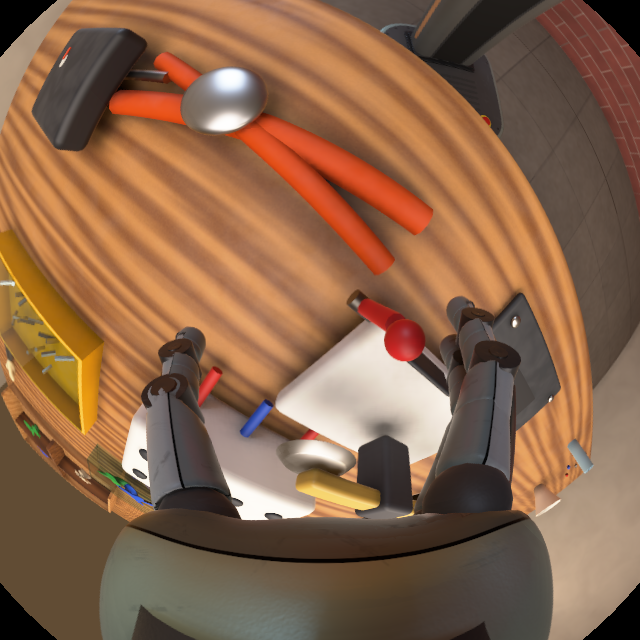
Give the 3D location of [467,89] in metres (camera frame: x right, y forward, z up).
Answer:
(0.466, 0.443, 0.728)

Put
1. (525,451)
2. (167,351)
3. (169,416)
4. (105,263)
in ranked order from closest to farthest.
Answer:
(169,416), (167,351), (105,263), (525,451)

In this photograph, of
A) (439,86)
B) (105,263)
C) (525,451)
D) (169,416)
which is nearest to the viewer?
(169,416)

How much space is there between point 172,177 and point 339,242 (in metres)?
0.20

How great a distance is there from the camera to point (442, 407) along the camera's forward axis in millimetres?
264

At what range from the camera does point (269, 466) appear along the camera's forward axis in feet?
0.98

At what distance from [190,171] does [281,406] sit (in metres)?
0.29

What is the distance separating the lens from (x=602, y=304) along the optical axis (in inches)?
38.41

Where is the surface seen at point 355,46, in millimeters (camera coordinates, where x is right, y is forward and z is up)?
(37, 145, 286)

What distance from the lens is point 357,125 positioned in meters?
0.19

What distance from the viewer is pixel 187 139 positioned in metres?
0.19

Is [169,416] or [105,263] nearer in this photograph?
[169,416]

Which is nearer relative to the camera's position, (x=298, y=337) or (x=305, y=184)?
(x=305, y=184)

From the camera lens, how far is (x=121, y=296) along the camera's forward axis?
0.893 feet

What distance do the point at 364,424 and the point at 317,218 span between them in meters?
0.25

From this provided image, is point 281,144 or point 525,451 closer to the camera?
point 281,144

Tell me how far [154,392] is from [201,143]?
0.833ft

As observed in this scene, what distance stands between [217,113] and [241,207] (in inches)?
3.99

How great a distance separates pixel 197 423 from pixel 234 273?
217 millimetres

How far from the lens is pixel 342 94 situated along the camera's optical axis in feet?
0.57

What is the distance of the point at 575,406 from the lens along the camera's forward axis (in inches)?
14.66

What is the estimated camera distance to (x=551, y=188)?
0.74 metres

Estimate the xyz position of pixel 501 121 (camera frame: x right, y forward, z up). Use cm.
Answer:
(59.9, 47.7, 65.5)
